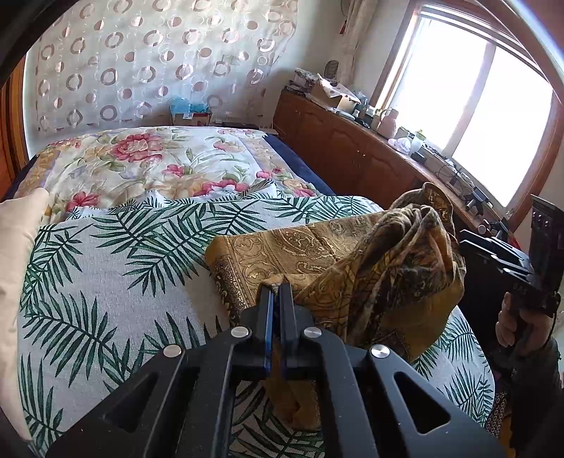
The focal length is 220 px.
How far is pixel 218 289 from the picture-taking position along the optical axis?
0.168 metres

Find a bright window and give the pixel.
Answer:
(469, 102)

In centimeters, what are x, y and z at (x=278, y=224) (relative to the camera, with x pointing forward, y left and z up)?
(24.4, -0.2, 1.4)

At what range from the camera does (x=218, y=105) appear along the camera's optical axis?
151.0 centimetres

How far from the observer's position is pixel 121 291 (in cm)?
13.7

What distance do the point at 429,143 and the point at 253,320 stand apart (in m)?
1.771

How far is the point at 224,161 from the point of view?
82.2cm

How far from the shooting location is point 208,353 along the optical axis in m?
0.064

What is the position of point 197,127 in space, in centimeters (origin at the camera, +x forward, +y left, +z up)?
(102.9, 43.1, 60.1)

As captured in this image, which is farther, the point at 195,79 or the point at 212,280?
the point at 195,79

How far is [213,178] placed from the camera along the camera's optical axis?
70.4 cm

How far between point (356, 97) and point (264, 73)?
782 millimetres

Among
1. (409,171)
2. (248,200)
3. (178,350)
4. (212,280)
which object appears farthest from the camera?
(409,171)

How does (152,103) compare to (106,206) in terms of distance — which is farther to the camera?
(152,103)

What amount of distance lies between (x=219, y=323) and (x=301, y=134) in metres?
1.753

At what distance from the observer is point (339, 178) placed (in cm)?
143.3

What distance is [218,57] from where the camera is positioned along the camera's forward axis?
1202mm

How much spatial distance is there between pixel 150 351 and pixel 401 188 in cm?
131.9
